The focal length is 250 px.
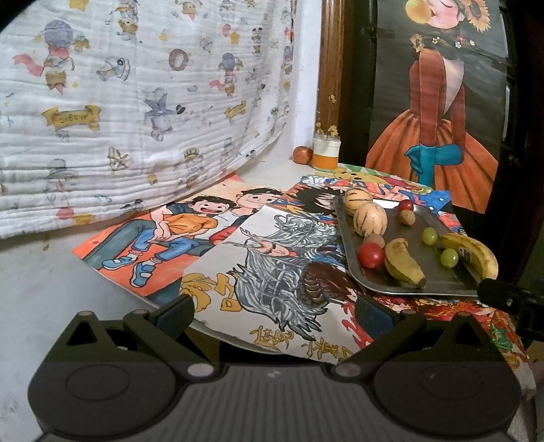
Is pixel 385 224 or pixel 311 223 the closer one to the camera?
pixel 385 224

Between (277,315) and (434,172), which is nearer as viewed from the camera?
(277,315)

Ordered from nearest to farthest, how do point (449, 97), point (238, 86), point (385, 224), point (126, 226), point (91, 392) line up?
point (91, 392)
point (126, 226)
point (385, 224)
point (238, 86)
point (449, 97)

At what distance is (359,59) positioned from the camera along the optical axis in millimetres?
795

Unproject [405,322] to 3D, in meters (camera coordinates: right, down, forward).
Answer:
(0.050, 0.033, 0.083)

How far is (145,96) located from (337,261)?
31.1 centimetres

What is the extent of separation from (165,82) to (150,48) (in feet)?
0.188

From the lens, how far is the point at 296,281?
0.769 ft

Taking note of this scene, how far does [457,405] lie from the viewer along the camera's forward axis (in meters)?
0.036

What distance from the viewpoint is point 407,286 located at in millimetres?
242

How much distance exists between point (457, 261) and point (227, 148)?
42.6cm

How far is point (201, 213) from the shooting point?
1.247ft

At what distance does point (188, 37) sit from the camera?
264 millimetres

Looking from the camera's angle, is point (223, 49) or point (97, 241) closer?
point (97, 241)

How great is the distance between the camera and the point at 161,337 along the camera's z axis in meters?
0.073

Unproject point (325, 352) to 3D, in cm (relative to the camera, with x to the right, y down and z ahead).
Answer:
(3.4, 7.7, 15.2)

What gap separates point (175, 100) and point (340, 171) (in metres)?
0.559

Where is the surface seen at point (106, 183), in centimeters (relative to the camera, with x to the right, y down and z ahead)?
(-20.1, -6.3, 25.1)

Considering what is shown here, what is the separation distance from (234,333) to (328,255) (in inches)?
6.03

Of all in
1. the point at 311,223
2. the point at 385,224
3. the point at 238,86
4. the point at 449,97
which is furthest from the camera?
the point at 449,97

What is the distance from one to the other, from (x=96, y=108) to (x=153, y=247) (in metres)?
0.181

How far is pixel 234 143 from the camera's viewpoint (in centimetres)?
46.3

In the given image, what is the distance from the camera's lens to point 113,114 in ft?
0.742
